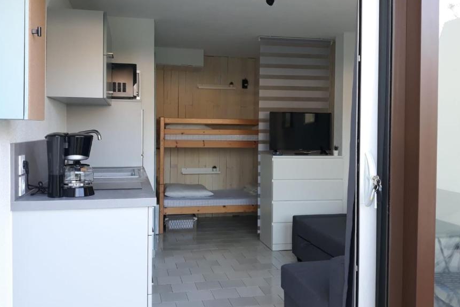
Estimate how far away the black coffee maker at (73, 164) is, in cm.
203.7
